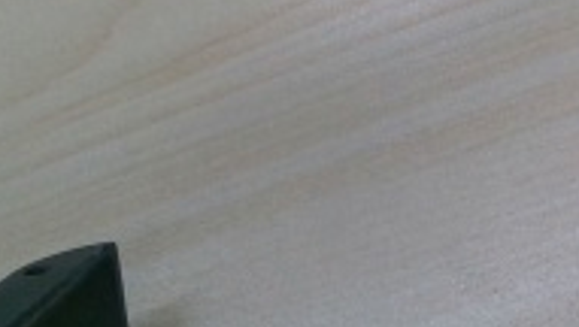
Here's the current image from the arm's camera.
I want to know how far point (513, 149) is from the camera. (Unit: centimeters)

Approx. 12.1 cm.

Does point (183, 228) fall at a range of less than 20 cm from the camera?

Yes.

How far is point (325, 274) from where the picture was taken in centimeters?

Approx. 11.2 cm.

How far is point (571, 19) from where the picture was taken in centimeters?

Approx. 13.5 cm.

